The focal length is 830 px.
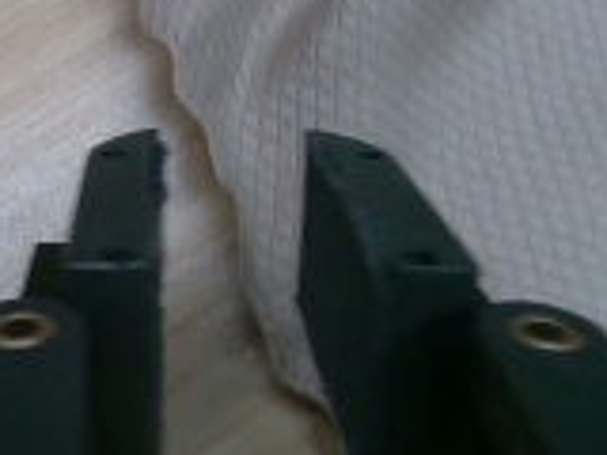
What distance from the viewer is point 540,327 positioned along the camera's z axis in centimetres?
7.5

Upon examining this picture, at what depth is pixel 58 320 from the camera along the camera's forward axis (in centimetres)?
7.0

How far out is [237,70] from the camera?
0.373 feet

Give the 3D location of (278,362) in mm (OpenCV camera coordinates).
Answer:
(-4, 19, 119)

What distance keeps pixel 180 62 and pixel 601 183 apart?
0.06 meters

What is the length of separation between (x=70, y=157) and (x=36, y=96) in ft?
0.04

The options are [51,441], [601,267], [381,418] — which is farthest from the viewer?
[601,267]

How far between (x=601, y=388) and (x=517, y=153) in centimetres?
5.4

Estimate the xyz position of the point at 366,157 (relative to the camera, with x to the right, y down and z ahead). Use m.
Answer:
(0.006, -0.008, 0.093)

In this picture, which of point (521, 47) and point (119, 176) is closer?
point (119, 176)

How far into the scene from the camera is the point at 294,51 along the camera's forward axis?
0.12 metres

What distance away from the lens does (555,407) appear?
65 mm

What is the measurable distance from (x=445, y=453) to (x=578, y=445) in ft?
0.07

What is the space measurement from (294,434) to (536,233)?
42 millimetres

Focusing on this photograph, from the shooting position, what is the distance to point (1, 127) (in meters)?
0.13

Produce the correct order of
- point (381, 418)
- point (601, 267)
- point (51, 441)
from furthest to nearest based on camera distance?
point (601, 267) → point (381, 418) → point (51, 441)

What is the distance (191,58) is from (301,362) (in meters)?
0.05

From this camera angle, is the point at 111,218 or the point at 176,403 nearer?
the point at 111,218

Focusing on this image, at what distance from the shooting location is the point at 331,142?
9.6cm

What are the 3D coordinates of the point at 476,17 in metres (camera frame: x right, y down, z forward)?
(0.025, -0.032, 0.127)

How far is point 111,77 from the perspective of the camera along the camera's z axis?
13.2cm

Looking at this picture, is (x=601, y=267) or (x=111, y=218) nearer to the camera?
(x=111, y=218)

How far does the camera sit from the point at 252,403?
0.389 ft
